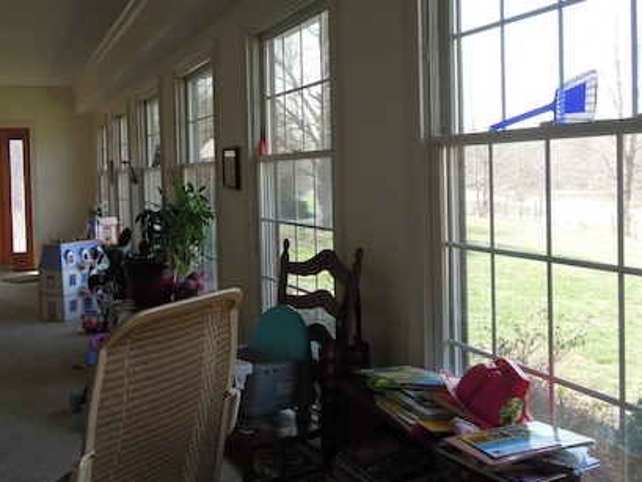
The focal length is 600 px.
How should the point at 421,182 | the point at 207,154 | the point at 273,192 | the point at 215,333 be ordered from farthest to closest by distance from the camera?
1. the point at 207,154
2. the point at 273,192
3. the point at 421,182
4. the point at 215,333

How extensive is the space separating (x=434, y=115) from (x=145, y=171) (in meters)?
4.68

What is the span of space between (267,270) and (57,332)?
9.19 feet

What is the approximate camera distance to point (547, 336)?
182 cm

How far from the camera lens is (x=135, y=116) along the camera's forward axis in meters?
6.48

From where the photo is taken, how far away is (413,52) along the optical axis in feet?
6.88

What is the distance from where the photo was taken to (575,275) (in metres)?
1.71

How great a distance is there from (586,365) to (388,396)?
1.87ft

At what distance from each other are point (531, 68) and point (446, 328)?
92cm

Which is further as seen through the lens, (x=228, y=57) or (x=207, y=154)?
(x=207, y=154)

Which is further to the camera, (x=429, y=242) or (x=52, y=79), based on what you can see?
(x=52, y=79)

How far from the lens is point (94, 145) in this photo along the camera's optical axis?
30.6 ft

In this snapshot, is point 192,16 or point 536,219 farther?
point 192,16

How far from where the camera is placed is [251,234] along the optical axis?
143 inches

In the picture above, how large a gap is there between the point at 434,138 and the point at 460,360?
0.77 metres

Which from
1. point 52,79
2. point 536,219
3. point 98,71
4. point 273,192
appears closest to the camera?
point 536,219

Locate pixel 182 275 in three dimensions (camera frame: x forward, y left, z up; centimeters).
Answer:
(449, 104, -26)

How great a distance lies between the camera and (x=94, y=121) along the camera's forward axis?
9.22 meters

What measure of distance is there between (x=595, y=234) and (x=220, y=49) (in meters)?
2.93

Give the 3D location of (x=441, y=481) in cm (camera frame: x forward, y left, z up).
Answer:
(191, -36, -71)

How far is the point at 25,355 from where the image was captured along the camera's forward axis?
466 cm

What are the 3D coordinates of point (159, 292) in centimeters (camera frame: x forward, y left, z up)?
(411, 112, -35)

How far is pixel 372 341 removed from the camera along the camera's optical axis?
8.44ft
